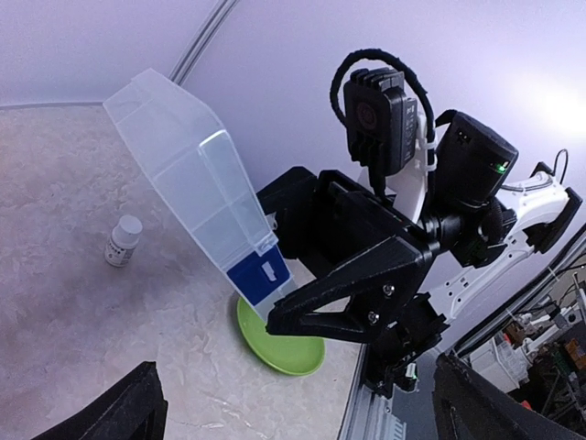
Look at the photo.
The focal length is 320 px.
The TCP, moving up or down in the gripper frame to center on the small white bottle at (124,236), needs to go 7.0 cm down.
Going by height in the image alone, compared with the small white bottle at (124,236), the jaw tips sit lower.
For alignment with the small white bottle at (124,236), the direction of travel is left.
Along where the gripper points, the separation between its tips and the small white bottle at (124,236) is 22.1 cm.
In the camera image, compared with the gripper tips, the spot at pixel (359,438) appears lower.
